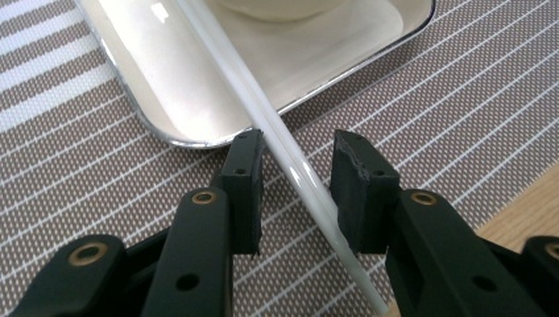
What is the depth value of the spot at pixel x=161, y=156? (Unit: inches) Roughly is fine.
Its depth is about 5 inches.
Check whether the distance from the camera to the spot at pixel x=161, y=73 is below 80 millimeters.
no
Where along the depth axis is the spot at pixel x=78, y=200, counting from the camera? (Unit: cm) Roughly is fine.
Approximately 12 centimeters.
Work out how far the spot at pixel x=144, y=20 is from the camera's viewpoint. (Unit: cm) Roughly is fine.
Its depth is about 15 centimeters.
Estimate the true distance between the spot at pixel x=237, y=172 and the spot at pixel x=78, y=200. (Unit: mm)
roughly 85 millimeters
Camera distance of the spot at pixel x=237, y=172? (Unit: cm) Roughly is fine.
Roughly 8 centimeters.
